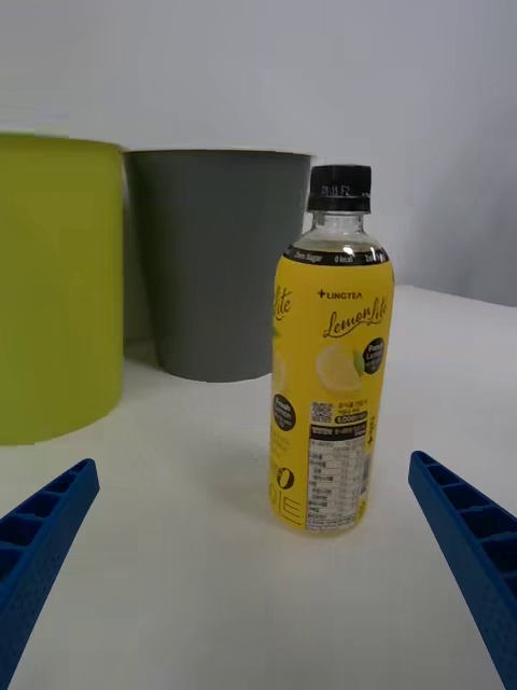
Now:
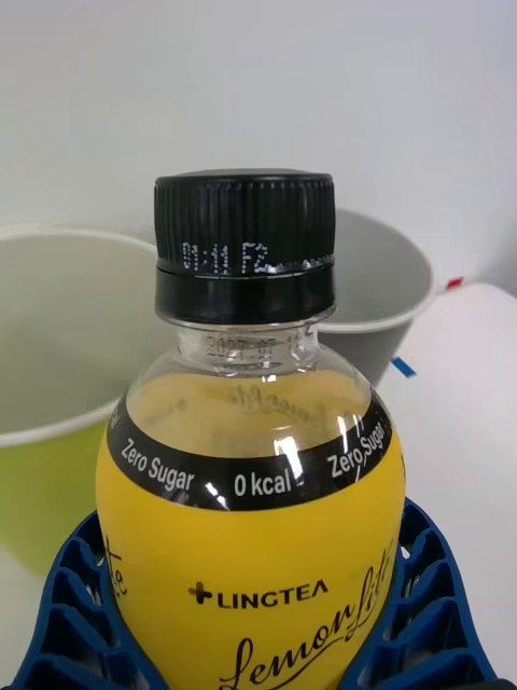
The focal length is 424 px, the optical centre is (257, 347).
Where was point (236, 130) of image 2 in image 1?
[150, 93]
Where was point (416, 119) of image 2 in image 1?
[292, 110]
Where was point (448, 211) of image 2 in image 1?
hidden
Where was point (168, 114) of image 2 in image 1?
[96, 68]
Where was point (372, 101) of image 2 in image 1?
[253, 91]
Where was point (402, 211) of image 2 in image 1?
hidden
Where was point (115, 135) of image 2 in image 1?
[56, 74]
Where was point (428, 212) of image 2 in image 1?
hidden
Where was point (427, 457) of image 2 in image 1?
hidden
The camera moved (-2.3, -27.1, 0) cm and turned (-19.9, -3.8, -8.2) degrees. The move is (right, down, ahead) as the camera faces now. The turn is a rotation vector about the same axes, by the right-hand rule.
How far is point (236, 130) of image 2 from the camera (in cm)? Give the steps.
Same point in image 1: (150, 93)
Lens distortion: small
With the camera's turn undone = (150, 93) rotated by (19.9, 3.8, 8.2) degrees = (210, -184)
Disparity in y = -184 − 130 = -314 px
Pixels from centre = -184 − 347 = -531 px
Depth = (focal length × move down − pixels from centre × move ahead) / disparity = (424 × (-27.1) − (-531) × 0) / (-314) = (-11490.4 − 0) / (-314) = -11490.4 / (-314) = 36.6 cm
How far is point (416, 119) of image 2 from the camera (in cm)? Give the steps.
Same point in image 1: (292, 110)
Lens distortion: small
With the camera's turn undone = (292, 110) rotated by (19.9, 3.8, 8.2) degrees = (395, -133)
Disparity in y = -133 − 119 = -252 px
Pixels from centre = -133 − 347 = -480 px
Depth = (focal length × move down − pixels from centre × move ahead) / disparity = (424 × (-27.1) − (-480) × 0) / (-252) = (-11490.4 − 0) / (-252) = -11490.4 / (-252) = 45.6 cm
